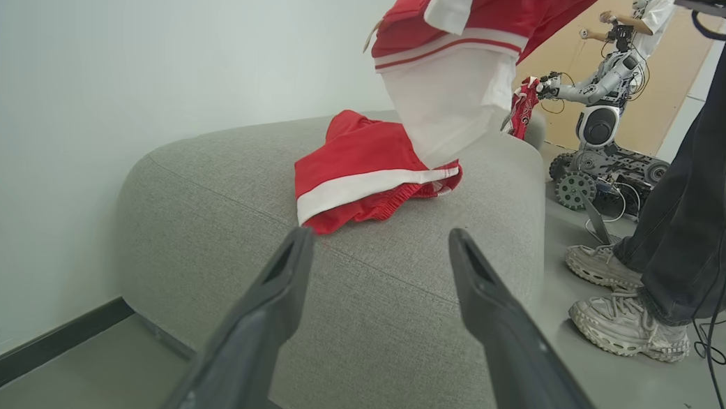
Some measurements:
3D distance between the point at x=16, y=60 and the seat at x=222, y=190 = 25.1 centimeters
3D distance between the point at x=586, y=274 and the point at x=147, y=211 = 117.0 centimeters
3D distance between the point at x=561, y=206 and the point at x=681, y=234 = 102.6 centimeters
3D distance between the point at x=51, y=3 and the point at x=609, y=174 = 204.5 centimeters
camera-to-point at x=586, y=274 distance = 102.5 centimeters
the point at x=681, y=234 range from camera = 66.6 centimeters
